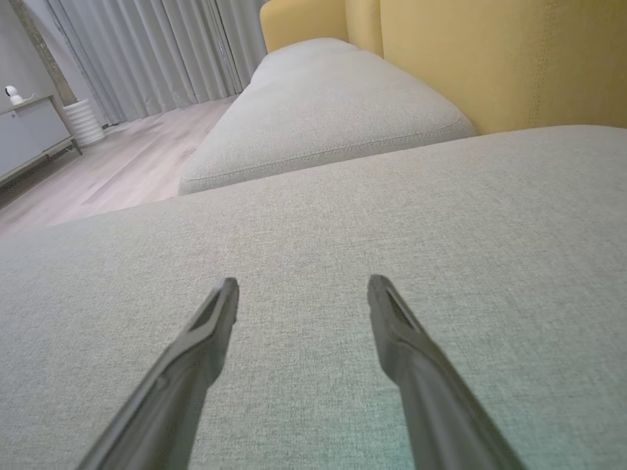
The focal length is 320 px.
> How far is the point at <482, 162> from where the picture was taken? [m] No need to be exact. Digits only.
0.32
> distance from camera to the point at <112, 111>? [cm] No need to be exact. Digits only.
356
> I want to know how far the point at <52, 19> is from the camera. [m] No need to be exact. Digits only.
3.09
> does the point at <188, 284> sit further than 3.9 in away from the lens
yes
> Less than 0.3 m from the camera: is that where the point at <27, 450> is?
yes
